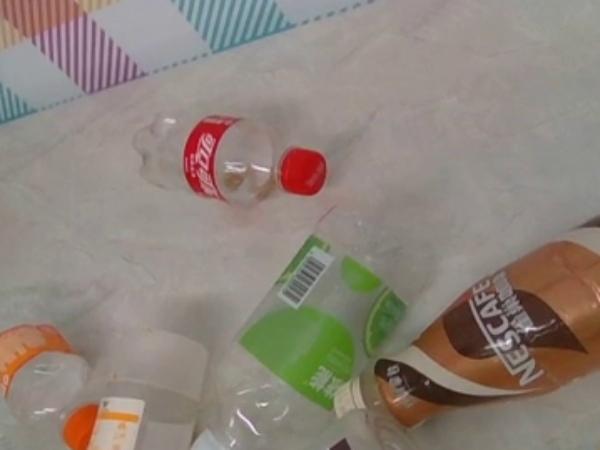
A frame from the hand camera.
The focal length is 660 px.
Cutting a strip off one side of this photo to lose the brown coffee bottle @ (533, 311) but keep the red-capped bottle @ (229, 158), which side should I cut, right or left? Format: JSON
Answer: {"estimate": "right"}
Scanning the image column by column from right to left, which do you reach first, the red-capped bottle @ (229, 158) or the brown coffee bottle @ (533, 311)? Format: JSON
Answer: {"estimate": "the brown coffee bottle"}
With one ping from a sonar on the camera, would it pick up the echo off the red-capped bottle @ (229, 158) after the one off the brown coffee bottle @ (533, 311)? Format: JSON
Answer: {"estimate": "yes"}
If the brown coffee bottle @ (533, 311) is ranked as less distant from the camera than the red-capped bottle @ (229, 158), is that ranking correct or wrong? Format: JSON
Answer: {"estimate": "correct"}
